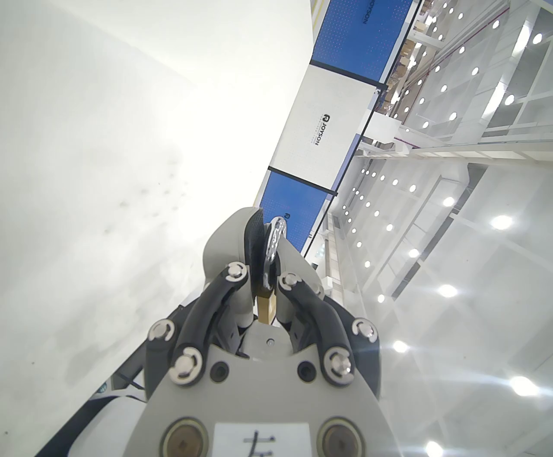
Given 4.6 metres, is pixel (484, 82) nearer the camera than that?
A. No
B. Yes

A.

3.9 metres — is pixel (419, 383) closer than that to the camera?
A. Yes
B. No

B.

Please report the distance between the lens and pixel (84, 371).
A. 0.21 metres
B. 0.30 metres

A.

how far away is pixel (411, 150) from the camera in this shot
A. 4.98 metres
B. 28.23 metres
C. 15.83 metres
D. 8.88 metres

D.

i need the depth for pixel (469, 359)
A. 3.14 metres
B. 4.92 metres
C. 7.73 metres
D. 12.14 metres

B.

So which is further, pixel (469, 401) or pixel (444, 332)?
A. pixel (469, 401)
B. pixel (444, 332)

B.

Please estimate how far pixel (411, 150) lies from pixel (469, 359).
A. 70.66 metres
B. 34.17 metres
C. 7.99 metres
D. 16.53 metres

C.

